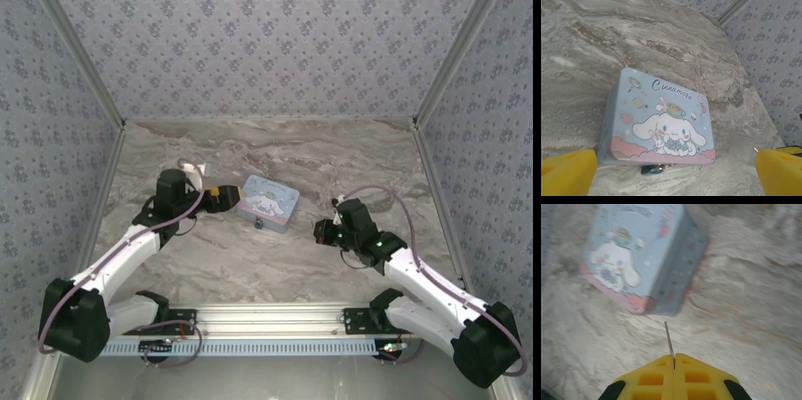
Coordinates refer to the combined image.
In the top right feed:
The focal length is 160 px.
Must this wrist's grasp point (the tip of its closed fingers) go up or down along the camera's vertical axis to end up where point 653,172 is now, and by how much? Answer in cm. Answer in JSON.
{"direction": "down", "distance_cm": 7.9}

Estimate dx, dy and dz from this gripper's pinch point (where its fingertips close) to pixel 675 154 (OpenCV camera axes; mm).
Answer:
(1, 43, 128)

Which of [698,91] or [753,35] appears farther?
[753,35]

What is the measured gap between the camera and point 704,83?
0.47m

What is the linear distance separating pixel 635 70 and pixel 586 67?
10.1 centimetres

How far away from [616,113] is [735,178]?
1.108 feet

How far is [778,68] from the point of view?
672mm

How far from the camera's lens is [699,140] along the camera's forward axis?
259 millimetres

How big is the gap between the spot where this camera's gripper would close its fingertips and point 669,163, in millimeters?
133

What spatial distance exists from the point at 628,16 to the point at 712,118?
335 millimetres

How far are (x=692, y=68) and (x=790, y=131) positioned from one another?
53.6 cm

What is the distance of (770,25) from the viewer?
0.67 m

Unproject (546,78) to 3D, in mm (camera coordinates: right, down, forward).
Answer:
(-187, -29, 232)

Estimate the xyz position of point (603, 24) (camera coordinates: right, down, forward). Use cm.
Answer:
(-14.8, -15.6, 33.6)

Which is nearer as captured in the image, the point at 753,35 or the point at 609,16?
the point at 609,16

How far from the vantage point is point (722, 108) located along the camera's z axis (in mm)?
470

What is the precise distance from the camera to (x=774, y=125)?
0.64 m

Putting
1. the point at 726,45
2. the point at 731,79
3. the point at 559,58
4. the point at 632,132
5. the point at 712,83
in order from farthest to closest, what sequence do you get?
the point at 726,45
the point at 731,79
the point at 712,83
the point at 559,58
the point at 632,132

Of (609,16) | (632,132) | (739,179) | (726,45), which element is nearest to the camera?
(632,132)

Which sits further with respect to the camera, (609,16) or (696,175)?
(609,16)

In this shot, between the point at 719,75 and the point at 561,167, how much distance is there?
53.1 centimetres

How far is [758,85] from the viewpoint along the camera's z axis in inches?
29.00

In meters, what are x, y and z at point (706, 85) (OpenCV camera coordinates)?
(0.098, -0.037, 0.473)

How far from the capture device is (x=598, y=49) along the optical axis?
11.97 inches

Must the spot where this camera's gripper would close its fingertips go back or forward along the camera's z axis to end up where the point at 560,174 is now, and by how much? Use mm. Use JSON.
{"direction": "back", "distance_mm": 27}

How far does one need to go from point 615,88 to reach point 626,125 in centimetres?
6.2

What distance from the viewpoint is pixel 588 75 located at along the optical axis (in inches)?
10.71
